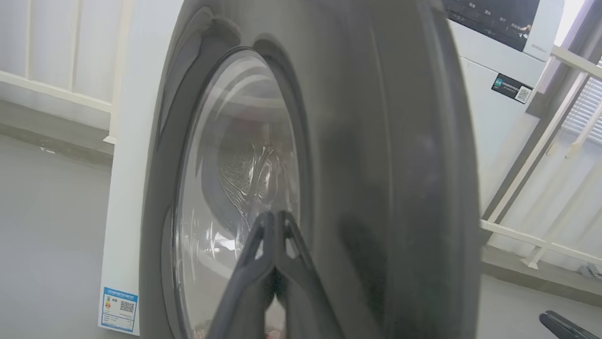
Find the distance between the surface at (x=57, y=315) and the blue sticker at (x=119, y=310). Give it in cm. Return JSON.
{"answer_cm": 16}
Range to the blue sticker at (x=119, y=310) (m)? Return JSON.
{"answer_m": 0.54}
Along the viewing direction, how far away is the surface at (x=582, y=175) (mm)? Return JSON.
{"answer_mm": 1500}
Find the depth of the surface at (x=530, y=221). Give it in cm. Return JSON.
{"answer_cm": 162}
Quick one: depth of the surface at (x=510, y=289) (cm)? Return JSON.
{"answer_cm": 142}
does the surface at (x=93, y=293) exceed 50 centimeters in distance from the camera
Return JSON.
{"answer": true}
